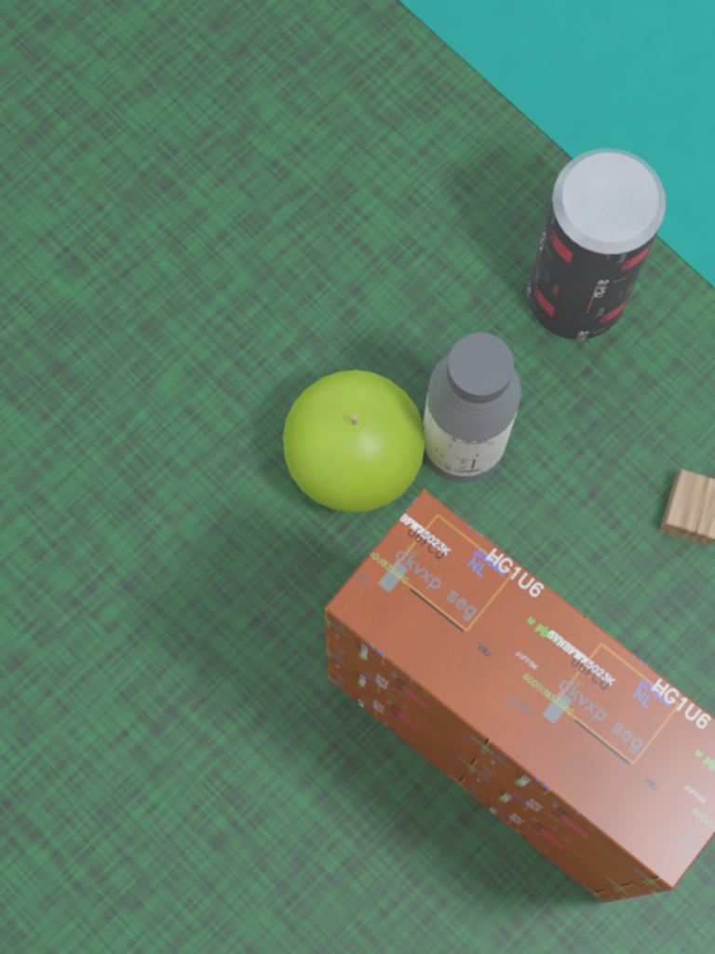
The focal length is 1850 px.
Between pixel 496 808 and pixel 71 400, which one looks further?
pixel 71 400

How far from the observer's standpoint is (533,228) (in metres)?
1.002

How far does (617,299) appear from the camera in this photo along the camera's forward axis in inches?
36.67

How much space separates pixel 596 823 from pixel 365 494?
0.802 ft

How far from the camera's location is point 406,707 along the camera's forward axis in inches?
32.35

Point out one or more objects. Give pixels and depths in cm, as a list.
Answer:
- box (526, 704): 73.7 cm

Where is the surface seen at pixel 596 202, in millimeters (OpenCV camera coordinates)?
(111, -128, 862)

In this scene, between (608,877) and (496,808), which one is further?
(496,808)

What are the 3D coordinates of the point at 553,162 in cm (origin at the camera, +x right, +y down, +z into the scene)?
(10.7, -17.2, 101.2)

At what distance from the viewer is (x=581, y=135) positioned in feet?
6.010

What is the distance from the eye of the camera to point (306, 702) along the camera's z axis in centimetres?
93.7

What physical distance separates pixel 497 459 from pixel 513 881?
212 mm

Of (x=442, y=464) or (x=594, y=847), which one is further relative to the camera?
(x=442, y=464)

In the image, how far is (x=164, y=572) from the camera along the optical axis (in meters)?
0.954

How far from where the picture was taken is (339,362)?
0.982m

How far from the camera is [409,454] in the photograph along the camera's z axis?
915 millimetres

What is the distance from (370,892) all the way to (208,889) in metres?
0.081

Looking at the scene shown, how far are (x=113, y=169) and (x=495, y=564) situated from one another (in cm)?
37.9
